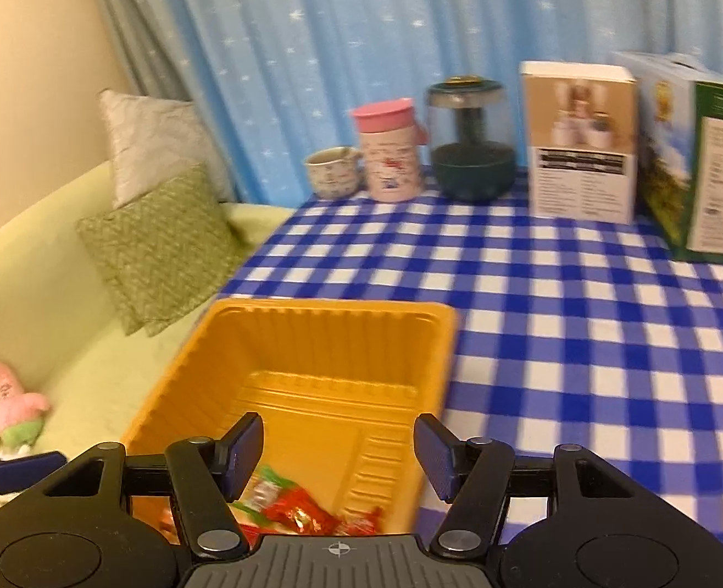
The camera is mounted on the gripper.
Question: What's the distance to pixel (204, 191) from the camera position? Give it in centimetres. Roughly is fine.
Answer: It's about 113 centimetres away.

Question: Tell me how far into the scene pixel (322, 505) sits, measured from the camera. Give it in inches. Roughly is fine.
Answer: Depth: 10 inches.

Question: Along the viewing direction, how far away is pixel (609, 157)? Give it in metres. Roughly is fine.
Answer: Around 0.41 metres.

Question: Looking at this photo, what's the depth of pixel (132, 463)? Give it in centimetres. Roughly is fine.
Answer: It's about 8 centimetres away.

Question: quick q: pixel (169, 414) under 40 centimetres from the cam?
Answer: yes

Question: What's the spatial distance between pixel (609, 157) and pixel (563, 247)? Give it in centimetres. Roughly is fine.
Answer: 13 centimetres

